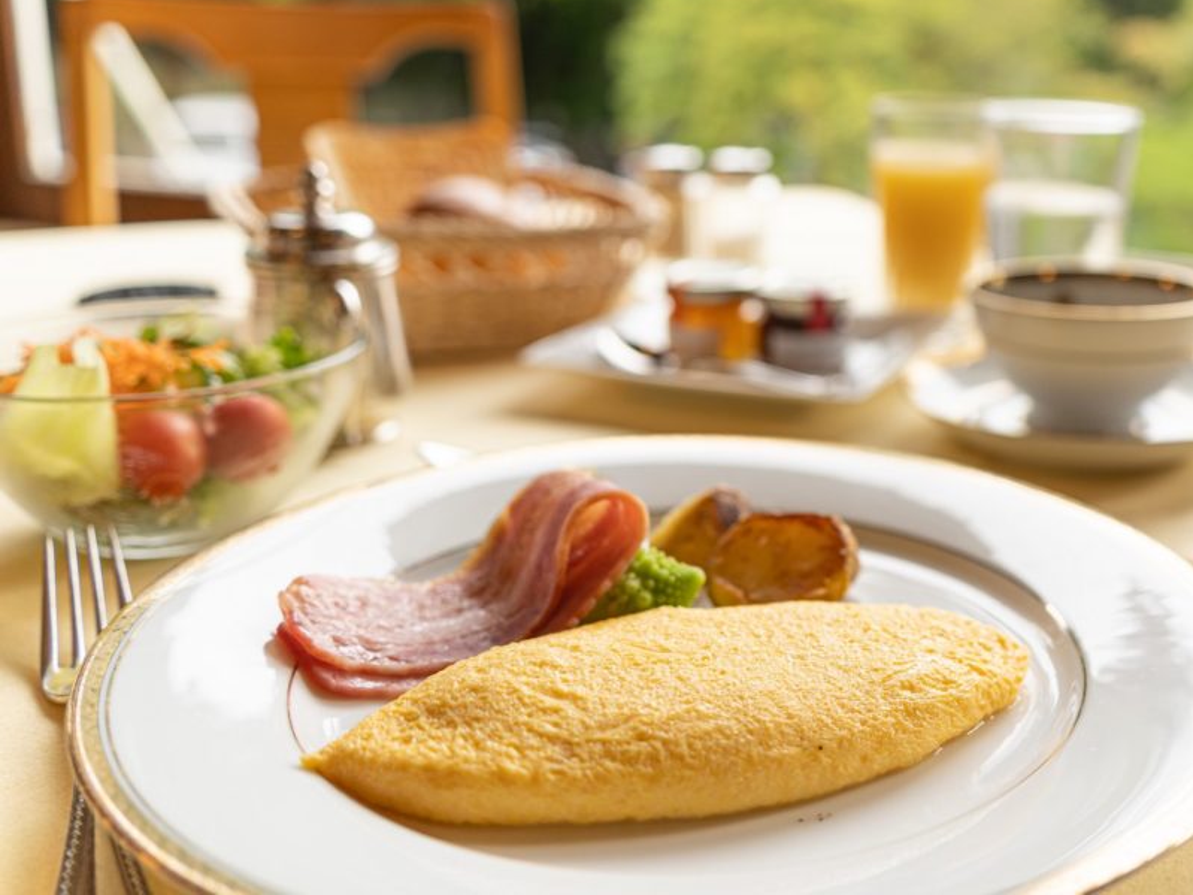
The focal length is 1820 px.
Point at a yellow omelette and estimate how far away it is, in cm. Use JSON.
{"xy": [677, 713], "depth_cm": 47.3}
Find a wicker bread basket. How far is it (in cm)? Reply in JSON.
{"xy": [486, 253], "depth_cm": 79.1}
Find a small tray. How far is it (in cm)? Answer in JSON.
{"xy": [739, 380], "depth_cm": 72.6}
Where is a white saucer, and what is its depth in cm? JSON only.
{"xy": [1032, 444], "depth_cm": 66.8}
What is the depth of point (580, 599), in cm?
52.9
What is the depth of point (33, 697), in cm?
51.2
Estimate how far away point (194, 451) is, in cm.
57.5
